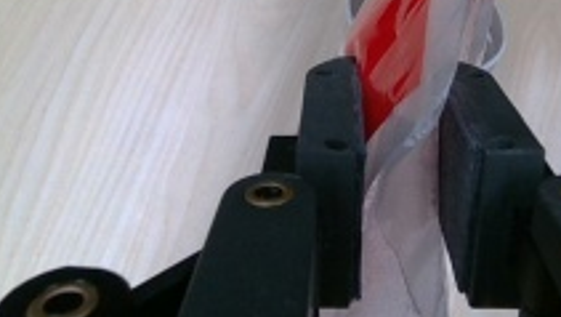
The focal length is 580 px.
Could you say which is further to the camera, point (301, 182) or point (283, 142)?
point (283, 142)

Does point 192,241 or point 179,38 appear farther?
point 179,38

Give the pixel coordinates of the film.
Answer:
[418,41]

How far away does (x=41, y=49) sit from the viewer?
1.349ft

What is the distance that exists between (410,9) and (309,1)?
30.9 centimetres

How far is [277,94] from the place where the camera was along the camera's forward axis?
384mm

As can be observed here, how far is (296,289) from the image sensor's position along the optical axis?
0.06m

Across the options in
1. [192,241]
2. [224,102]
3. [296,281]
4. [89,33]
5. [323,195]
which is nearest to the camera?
[296,281]

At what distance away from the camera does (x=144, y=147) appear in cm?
38.3

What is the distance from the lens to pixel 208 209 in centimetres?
36.7

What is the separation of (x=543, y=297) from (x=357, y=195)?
0.03 meters

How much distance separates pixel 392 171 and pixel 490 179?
0.066ft

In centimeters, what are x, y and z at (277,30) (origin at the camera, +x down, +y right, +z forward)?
(-8.9, -0.1, 39.8)

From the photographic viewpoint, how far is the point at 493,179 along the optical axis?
8.0cm

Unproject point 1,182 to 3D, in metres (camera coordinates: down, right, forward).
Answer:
(0.014, -0.171, 0.386)

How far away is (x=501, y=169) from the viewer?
7.9 cm

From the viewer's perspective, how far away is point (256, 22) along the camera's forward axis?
40.1 cm

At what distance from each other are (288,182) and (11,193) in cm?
34.5
